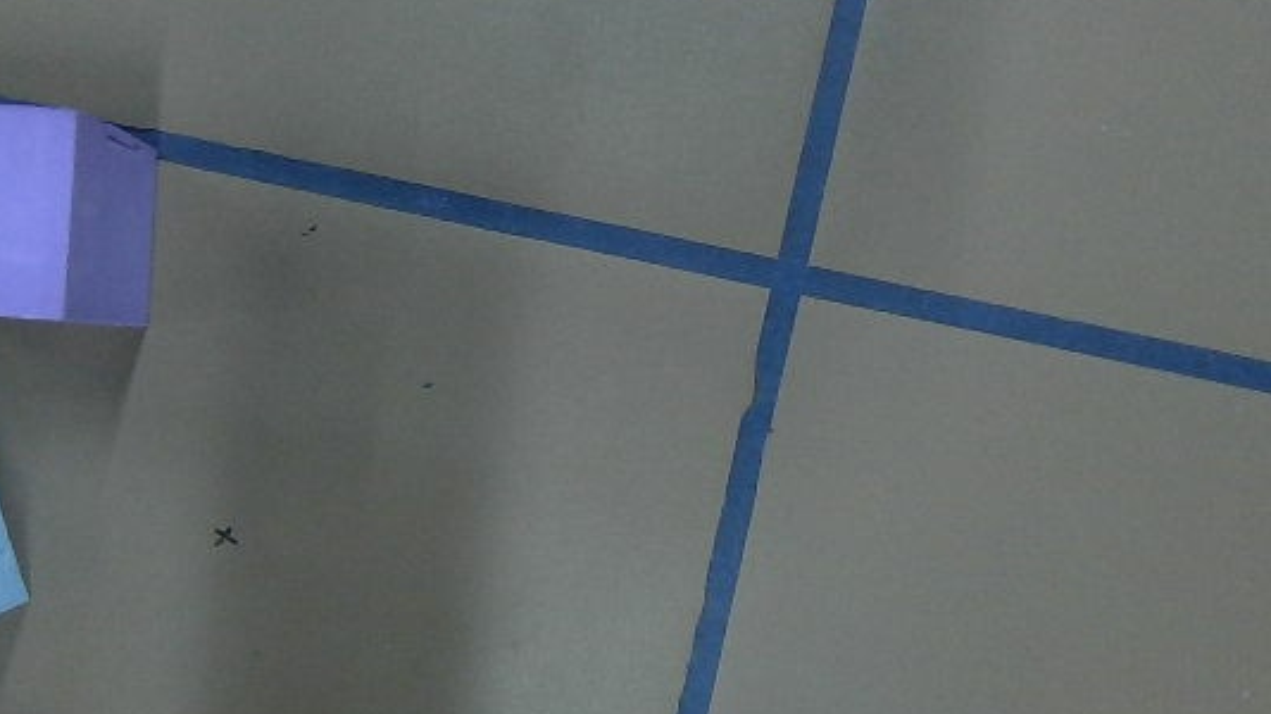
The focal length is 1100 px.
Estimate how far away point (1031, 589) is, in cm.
36.1
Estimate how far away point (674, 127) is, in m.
0.36
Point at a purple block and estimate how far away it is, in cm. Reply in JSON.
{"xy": [8, 210], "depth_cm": 30.6}
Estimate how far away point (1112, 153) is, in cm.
35.8
